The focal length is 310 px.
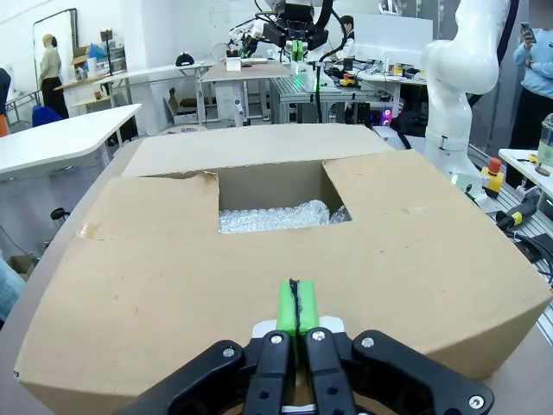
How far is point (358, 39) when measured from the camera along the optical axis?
1.99m

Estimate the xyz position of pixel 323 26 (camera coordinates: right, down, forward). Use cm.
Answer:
(9.2, -34.9, 51.5)

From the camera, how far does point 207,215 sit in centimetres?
25.7

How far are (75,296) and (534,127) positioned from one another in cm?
228.3

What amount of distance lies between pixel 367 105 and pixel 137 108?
1552 mm

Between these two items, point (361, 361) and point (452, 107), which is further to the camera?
point (452, 107)

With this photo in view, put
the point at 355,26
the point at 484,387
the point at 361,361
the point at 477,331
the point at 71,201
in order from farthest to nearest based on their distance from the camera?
the point at 71,201 > the point at 355,26 > the point at 477,331 > the point at 361,361 > the point at 484,387

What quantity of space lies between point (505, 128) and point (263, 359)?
12.302 feet

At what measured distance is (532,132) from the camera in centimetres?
148.2

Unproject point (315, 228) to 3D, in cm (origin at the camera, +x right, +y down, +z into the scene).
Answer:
(3.0, 1.2, 22.5)

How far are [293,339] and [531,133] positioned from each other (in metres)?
2.23

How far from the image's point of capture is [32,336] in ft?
0.44

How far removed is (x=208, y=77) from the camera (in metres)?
1.82

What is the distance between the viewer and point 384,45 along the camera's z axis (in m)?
1.95

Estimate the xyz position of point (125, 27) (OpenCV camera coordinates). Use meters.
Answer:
(-1.741, -2.148, 2.912)

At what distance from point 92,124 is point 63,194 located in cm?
173.5

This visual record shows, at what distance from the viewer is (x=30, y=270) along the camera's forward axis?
129.1 cm

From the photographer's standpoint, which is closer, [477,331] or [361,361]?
[361,361]

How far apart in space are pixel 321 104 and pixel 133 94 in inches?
92.85

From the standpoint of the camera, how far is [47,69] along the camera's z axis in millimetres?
3052

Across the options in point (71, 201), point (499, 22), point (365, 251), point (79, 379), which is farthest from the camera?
point (71, 201)

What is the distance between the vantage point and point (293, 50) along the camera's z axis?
48.8 centimetres

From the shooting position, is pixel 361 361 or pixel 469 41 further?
pixel 469 41
